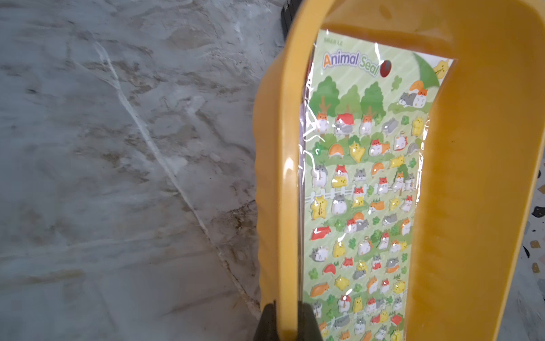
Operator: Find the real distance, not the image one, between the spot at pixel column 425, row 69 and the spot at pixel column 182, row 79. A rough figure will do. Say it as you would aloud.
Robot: Twenty-three centimetres
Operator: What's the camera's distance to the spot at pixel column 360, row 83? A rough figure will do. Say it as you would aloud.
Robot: Twelve centimetres
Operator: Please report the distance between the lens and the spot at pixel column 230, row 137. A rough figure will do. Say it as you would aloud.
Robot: Twenty-five centimetres
